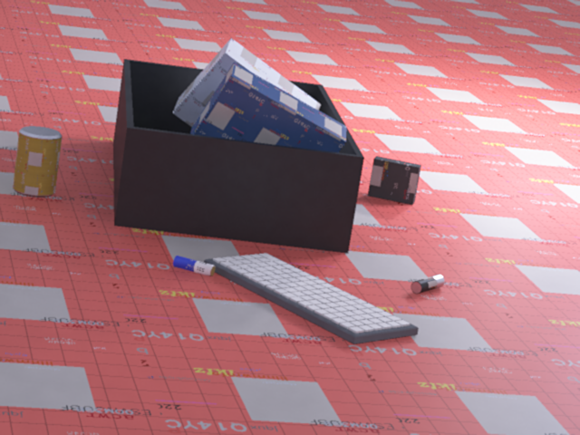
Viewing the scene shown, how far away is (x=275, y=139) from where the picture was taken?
2962mm

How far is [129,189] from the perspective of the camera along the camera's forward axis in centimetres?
290.1

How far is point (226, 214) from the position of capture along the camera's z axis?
2.929 metres

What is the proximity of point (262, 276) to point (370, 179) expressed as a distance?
0.707m

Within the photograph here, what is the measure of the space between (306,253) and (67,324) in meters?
0.625

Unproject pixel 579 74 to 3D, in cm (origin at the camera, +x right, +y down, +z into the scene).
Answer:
(86.4, -42.6, 519.9)

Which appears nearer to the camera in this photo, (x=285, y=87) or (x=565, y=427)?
(x=565, y=427)

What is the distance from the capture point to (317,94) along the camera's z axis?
3.471 m

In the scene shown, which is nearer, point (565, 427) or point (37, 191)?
point (565, 427)

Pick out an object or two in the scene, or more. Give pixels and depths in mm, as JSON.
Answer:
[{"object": "box", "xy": [394, 180], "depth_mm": 3357}, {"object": "keyboard", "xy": [312, 298], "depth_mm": 2641}]

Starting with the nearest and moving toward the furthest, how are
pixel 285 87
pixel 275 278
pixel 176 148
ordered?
pixel 275 278, pixel 176 148, pixel 285 87

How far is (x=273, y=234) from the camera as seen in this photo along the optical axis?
294.7 cm

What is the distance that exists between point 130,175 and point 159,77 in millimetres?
594

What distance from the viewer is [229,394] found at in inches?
88.70

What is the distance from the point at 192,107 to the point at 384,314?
845 mm

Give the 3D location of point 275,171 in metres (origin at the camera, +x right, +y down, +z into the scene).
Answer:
(-0.025, -0.077, 2.917)

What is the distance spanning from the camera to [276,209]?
115.59 inches

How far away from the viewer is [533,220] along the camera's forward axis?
338.9 cm
